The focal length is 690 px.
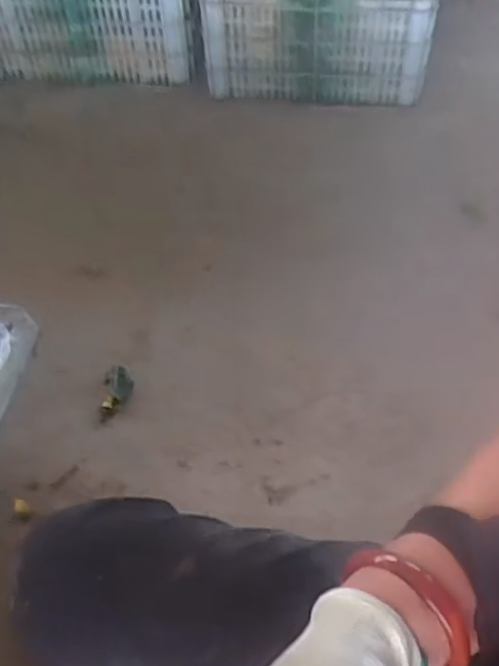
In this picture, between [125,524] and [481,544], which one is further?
[125,524]

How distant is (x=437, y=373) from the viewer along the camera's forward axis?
111.4cm

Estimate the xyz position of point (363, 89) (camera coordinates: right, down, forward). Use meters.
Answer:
(0.279, -0.591, 1.708)

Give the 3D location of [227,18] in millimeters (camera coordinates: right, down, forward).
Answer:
(-44, -673, 1536)

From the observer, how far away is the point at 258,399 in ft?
3.64

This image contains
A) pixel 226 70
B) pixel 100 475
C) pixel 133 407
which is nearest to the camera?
pixel 100 475

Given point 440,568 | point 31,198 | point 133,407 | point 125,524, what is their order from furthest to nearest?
point 31,198, point 133,407, point 125,524, point 440,568

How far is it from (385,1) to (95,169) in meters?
0.77

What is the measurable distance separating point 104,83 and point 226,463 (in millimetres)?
1133

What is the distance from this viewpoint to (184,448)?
1031mm

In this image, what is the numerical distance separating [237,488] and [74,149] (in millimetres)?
1148

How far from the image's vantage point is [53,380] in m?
1.14

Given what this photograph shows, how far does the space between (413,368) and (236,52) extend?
0.92 metres

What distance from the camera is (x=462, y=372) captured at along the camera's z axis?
1.11m

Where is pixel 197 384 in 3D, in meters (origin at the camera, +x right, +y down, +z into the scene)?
(-0.083, 0.084, 1.111)

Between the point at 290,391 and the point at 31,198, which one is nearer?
the point at 290,391

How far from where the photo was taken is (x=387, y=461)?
1.01 m

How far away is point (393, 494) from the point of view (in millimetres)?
966

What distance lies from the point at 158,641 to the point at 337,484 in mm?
617

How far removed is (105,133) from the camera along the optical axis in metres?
1.74

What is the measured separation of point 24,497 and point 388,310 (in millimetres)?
641

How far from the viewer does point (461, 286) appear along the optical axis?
1157 mm

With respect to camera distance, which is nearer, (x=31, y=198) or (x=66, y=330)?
(x=66, y=330)
